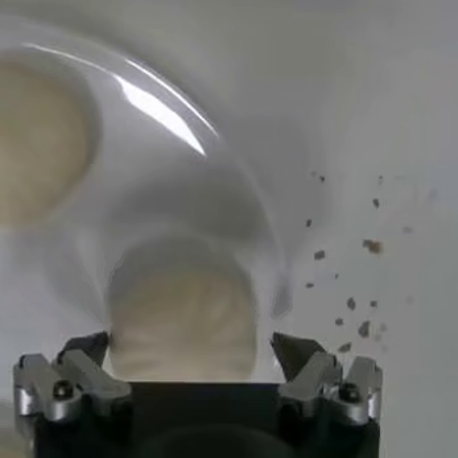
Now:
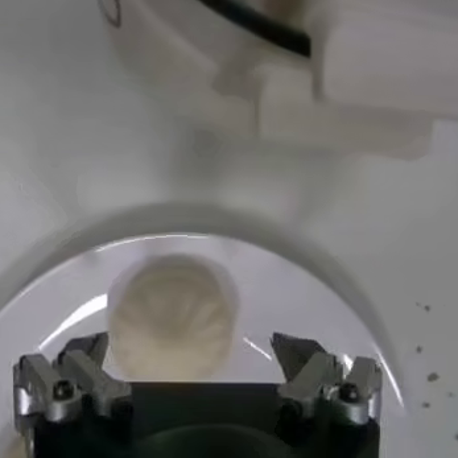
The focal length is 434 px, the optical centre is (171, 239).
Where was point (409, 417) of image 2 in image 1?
[291, 298]
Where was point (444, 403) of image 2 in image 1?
[329, 285]
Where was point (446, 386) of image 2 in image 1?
[334, 266]
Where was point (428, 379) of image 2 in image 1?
[315, 257]
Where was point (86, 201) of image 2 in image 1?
out of view
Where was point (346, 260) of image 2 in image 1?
[240, 112]
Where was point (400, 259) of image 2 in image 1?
[300, 120]
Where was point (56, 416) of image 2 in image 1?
on the gripper
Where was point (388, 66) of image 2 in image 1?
out of view
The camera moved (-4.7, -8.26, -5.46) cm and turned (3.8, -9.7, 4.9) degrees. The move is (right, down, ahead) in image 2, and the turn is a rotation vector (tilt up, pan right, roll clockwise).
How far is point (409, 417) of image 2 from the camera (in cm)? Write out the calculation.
Match in image 1: (291, 298)
Lens distortion: small
Without the rotation = (291, 298) rotated by (-3.8, 9.7, -4.9) degrees = (383, 318)
Disparity in y = 318 - 417 = -99 px
Pixels from centre = 318 - 239 = 79 px
Depth = (focal length * move down - pixels from centre * move ahead) / disparity = (434 * (-8.26) - 79 * (-5.46)) / (-99) = (-3584.84 - (-431.34)) / (-99) = -3153.5 / (-99) = 31.9 cm
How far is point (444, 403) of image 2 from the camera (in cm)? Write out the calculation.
Match in image 1: (329, 285)
Lens distortion: small
Without the rotation = (329, 285) rotated by (-3.8, 9.7, -4.9) degrees = (426, 301)
Disparity in y = 301 - 403 = -102 px
Pixels from centre = 301 - 239 = 62 px
Depth = (focal length * move down - pixels from centre * move ahead) / disparity = (434 * (-8.26) - 62 * (-5.46)) / (-102) = (-3584.84 - (-338.52)) / (-102) = -3246.32 / (-102) = 31.8 cm
